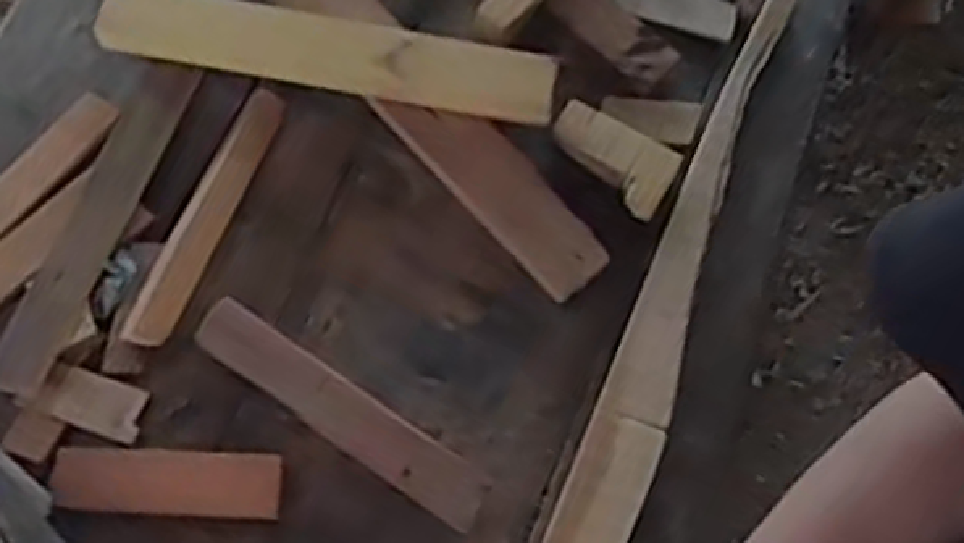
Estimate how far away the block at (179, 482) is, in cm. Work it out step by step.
Opposite edges: (49, 476), (281, 486)
True span ≈ 19.4 cm
Apparent span = sqrt((281 - 49)^2 + (486 - 476)^2) = 232 px
Focal length ≈ 1090 px
Depth = focal length * true span / apparent span = 1090 * 19.4 / 232 = 91.1 cm
